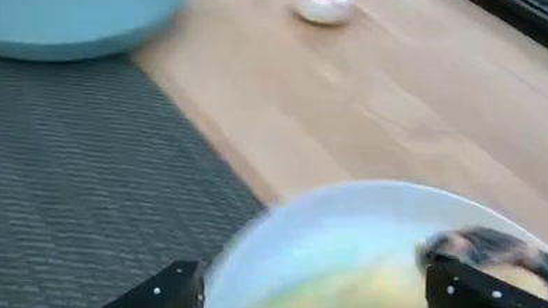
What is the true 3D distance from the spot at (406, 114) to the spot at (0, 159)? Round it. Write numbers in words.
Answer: Twenty-five centimetres
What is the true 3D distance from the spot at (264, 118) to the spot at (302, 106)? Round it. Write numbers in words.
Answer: Three centimetres
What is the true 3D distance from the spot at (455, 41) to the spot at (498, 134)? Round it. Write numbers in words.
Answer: Eleven centimetres
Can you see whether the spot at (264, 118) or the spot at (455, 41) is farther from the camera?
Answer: The spot at (455, 41)
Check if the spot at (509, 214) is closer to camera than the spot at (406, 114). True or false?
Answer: True
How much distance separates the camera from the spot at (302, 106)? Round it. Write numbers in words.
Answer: Thirty-one centimetres
